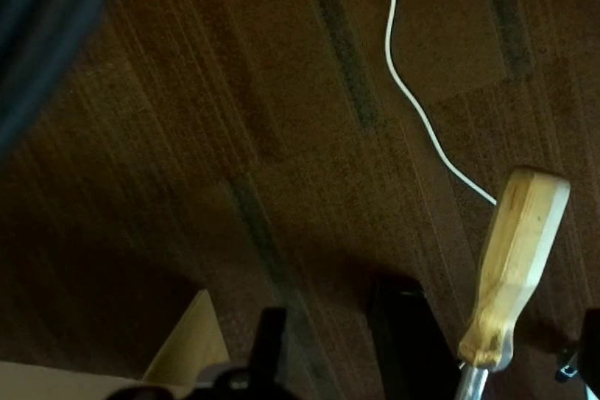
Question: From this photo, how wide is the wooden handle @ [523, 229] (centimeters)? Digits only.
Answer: 3

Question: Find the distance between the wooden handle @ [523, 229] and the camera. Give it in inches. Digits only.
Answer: 12

